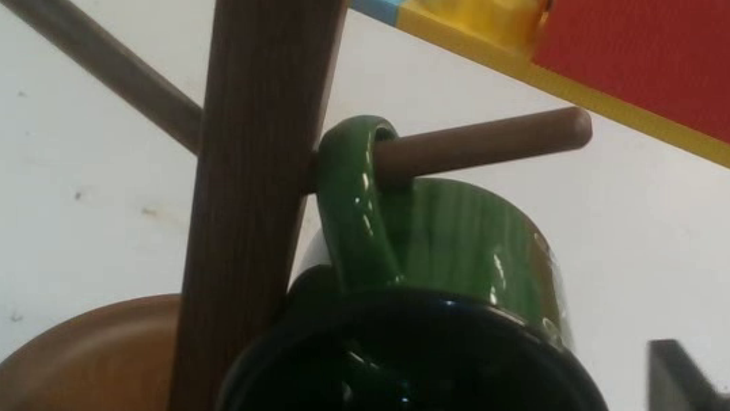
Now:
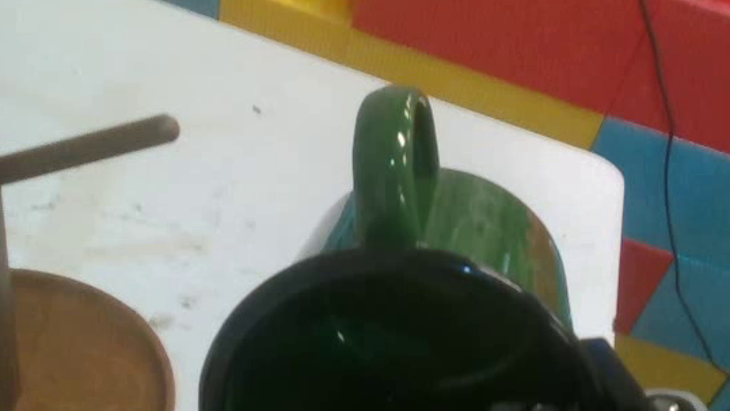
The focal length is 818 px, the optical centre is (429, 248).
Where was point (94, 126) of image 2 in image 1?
hidden
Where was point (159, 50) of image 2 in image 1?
[364, 64]
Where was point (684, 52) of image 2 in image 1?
out of view
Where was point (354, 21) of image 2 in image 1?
[535, 54]
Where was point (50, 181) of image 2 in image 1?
hidden
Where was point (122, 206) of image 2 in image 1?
hidden
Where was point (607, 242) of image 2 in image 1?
out of view
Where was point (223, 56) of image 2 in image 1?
[429, 75]
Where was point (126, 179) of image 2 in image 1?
hidden
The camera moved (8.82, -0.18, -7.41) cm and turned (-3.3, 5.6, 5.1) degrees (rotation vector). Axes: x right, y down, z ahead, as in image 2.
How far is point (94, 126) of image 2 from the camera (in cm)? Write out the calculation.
Match in image 1: hidden, so can't triangulate
Depth by eye ≈ 51.0 cm
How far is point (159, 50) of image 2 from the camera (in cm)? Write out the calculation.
Match in image 1: (364, 64)
Lens distortion: small
Without the rotation = (364, 64) rotated by (3.3, -5.6, -5.1) degrees = (262, 21)
Shift in x = 262 - 159 = 103 px
Pixels from centre = 262 - 429 = -167 px
Depth = (focal length · move right - pixels from centre · move ahead) / shift = (818 · 8.82 - (-167) · (-7.41)) / 103 = (7214.76 - 1237.47) / 103 = 5977.29 / 103 = 58.0 cm
